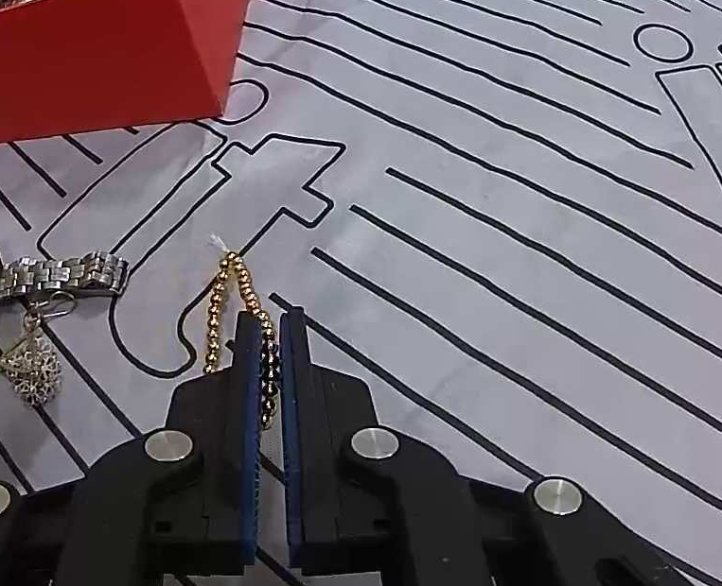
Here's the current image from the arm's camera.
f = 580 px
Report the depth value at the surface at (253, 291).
Its depth is about 6.6 in.

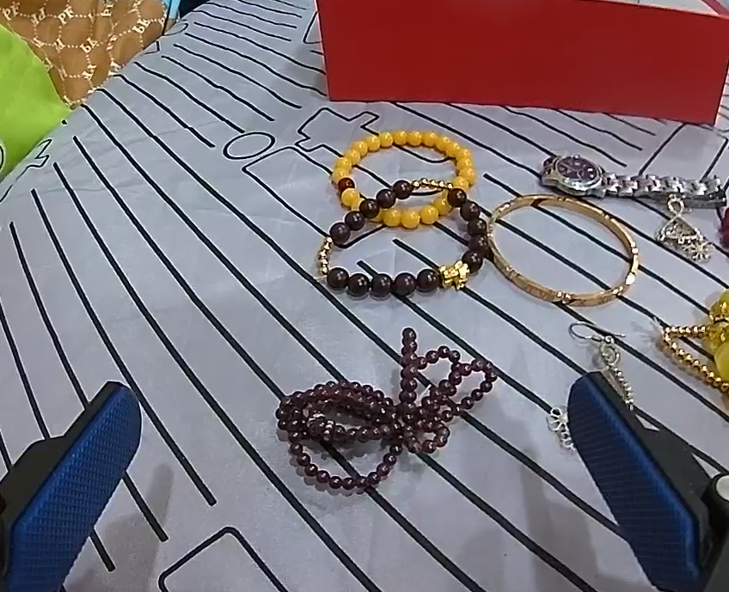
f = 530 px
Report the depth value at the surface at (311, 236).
Its depth is about 8.2 in.

